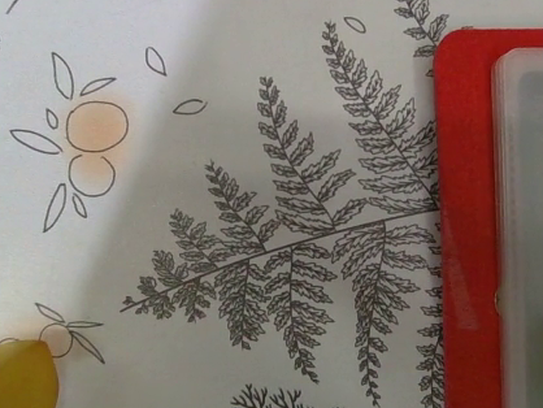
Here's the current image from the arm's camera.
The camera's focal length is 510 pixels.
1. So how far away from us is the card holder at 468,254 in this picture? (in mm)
100 millimetres
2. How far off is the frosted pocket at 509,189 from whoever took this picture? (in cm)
10.0 centimetres
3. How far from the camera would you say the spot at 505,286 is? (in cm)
10.0 centimetres
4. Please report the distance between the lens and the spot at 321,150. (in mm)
104 millimetres
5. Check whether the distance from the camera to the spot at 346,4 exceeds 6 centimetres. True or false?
true
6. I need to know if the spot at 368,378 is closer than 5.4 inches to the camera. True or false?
true
